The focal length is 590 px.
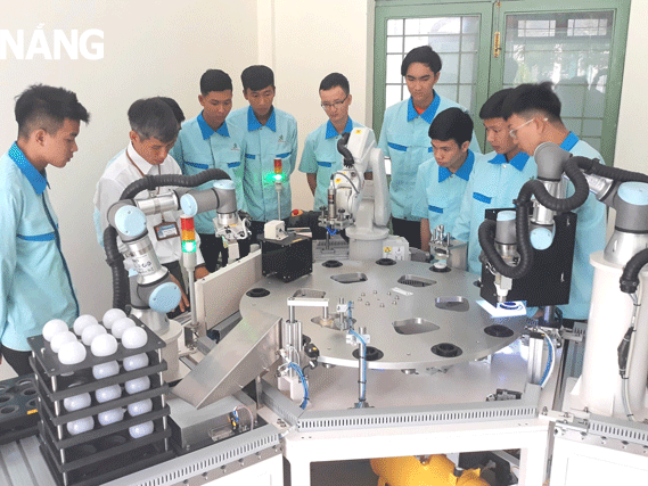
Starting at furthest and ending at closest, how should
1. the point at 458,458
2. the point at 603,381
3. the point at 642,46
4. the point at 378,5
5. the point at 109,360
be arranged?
the point at 378,5
the point at 642,46
the point at 458,458
the point at 603,381
the point at 109,360

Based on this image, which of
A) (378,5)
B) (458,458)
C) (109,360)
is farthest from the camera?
(378,5)

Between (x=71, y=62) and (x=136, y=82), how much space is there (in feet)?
1.53

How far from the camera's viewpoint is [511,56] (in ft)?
14.7

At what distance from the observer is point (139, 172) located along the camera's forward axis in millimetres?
2478

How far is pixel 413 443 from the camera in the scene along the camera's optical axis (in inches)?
59.8

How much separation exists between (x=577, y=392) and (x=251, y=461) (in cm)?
92

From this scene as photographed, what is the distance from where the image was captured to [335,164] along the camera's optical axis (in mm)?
3505

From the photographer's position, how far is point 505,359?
6.17 ft

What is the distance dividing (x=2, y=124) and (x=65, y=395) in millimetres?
2142

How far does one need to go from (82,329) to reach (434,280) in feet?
4.51

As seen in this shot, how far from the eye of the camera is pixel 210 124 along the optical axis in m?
3.32

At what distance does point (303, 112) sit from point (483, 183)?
103 inches

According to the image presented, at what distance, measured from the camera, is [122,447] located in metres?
1.34

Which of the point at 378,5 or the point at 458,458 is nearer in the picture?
the point at 458,458

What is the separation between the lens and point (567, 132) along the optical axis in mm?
2206

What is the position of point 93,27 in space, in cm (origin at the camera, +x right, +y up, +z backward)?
(-128, 120, -323)

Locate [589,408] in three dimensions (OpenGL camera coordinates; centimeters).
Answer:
(71, -44, -159)

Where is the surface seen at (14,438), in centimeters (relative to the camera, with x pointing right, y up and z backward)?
(-79, -50, -147)

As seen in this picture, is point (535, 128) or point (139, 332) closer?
point (139, 332)

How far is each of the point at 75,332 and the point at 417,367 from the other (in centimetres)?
91

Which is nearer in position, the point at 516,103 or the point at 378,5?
the point at 516,103

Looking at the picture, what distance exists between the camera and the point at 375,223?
2.62m
